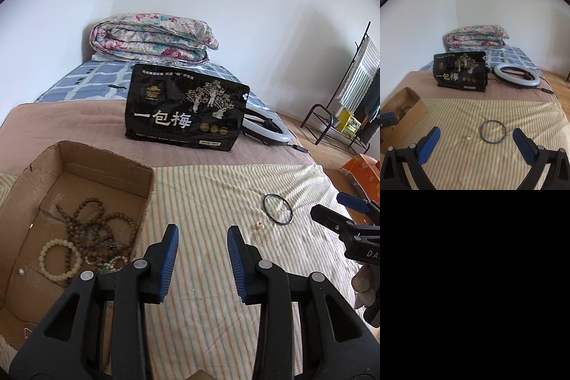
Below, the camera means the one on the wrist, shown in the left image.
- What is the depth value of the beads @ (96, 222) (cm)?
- approx. 20.6 centimetres
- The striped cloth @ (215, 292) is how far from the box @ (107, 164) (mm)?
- approx. 218 millimetres
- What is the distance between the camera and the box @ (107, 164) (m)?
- approx. 0.227 metres
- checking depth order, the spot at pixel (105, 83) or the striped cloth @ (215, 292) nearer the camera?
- the striped cloth @ (215, 292)
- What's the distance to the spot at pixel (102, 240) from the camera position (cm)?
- approx. 19.8 centimetres
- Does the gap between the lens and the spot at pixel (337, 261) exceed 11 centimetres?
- yes
